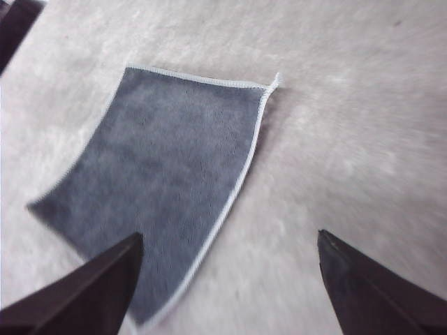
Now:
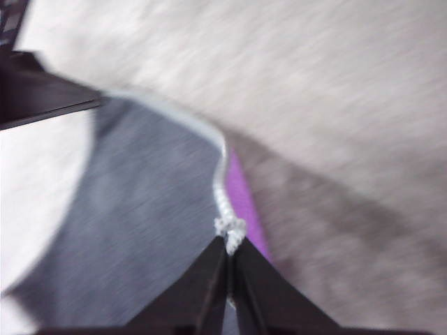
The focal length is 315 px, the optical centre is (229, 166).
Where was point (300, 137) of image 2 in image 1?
[257, 78]
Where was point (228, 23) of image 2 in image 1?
[218, 31]
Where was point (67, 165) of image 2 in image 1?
[80, 126]
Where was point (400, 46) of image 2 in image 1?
[301, 37]
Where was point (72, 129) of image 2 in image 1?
[85, 102]
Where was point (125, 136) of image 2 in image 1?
[142, 95]
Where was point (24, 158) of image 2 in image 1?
[24, 132]
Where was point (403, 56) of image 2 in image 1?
[302, 41]
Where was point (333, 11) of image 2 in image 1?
[274, 25]
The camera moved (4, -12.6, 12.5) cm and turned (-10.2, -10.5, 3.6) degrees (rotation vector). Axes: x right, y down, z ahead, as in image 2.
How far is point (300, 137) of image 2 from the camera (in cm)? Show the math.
In image 1: (257, 78)
Lens distortion: small
With the camera's turn undone = (257, 78) rotated by (10.2, 10.5, -3.6) degrees = (313, 6)
Parallax in y = 6 - 137 = -131 px
Pixels from centre = 6 - 166 = -160 px
Depth = (focal length * move down - pixels from centre * move ahead) / parallax = (315 * (-12.6) - (-160) * 12.5) / (-131) = (-3969 - (-2000)) / (-131) = -1969 / (-131) = 15.0 cm
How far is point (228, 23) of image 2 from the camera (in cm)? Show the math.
In image 1: (218, 31)
Lens distortion: small
With the camera's turn undone = (218, 31) rotated by (10.2, 10.5, -3.6) degrees = (267, -44)
Parallax in y = -44 - 23 = -67 px
Pixels from centre = -44 - 166 = -210 px
Depth = (focal length * move down - pixels from centre * move ahead) / parallax = (315 * (-12.6) - (-210) * 12.5) / (-67) = (-3969 - (-2625)) / (-67) = -1344 / (-67) = 20.1 cm
